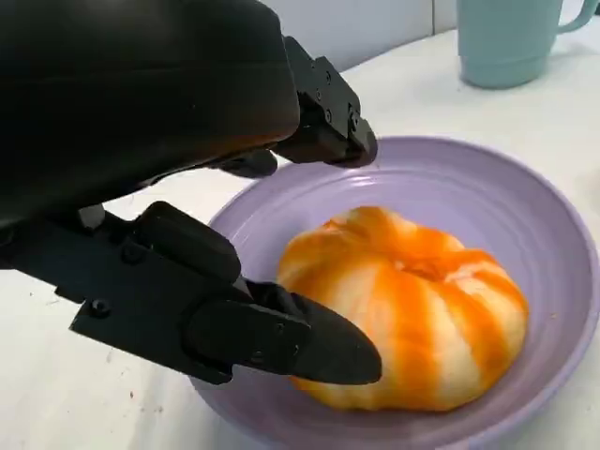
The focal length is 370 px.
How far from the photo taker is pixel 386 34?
0.439 meters

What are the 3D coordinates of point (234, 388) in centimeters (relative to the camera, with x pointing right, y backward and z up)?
(-3.1, -16.3, -7.2)

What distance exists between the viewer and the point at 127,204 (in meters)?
0.340

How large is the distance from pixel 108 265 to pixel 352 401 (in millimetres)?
103

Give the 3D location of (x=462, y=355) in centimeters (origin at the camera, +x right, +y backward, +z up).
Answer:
(5.4, -12.5, -4.4)

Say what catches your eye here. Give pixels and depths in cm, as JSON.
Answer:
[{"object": "lavender ceramic plate", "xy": [553, 226], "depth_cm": 17.6}, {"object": "round orange-striped bread", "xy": [408, 310], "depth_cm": 13.2}]

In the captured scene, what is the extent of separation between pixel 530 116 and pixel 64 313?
367mm

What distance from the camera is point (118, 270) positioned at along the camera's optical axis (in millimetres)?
78

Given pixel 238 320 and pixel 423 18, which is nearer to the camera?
pixel 238 320

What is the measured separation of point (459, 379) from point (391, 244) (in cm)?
6.5

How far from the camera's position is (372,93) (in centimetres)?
37.7

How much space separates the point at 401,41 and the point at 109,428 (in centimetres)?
47.6

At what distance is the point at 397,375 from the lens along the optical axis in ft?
0.415

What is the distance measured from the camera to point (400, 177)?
0.249 metres

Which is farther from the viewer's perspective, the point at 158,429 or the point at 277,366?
the point at 158,429

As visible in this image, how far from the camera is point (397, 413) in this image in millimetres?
143

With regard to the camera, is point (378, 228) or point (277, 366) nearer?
point (277, 366)

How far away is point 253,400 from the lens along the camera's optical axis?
0.519 ft
